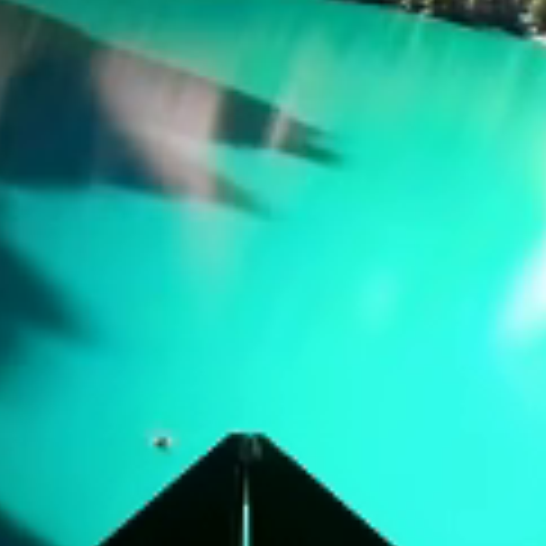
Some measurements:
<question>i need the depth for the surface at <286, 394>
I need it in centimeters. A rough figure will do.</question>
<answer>37 centimeters</answer>
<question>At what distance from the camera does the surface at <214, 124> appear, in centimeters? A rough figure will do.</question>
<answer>40 centimeters</answer>
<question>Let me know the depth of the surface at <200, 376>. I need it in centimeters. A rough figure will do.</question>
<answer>38 centimeters</answer>
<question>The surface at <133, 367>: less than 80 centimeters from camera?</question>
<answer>yes</answer>
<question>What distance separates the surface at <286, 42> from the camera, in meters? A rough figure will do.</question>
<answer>0.40 meters</answer>
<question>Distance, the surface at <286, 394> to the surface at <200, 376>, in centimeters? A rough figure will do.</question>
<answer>3 centimeters</answer>
